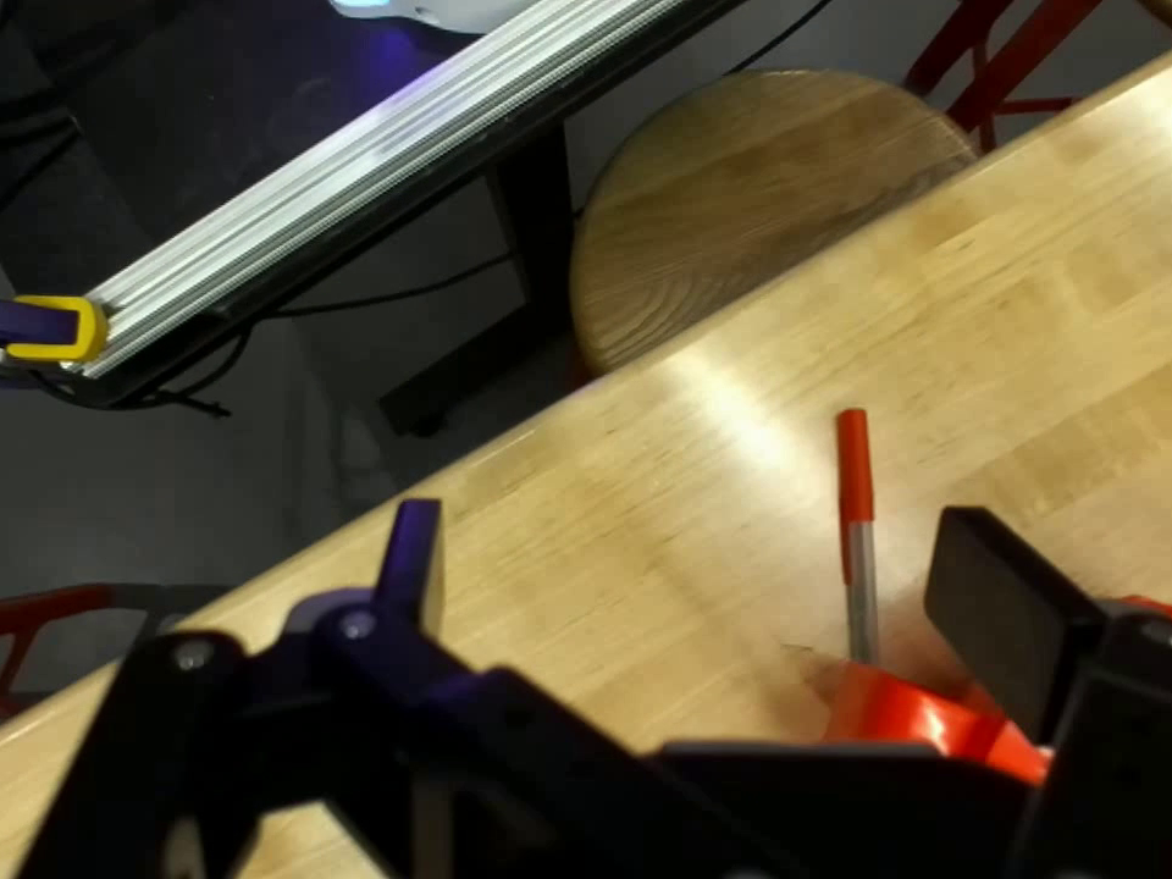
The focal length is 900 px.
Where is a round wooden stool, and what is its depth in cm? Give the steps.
Position in the image: (795, 150)
Endpoints: (570, 279), (900, 89)
Size in the image = sqrt((900 - 570)^2 + (279 - 89)^2) = 381 px
True size ≈ 28.8 cm
Depth = focal length * true size / size in the image = 900 * 28.8 / 381 = 68.0 cm
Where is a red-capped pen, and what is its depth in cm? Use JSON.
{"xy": [860, 581], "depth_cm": 33.2}
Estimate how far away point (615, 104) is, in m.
1.405
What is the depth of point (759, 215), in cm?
68.1
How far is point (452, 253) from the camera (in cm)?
138.1
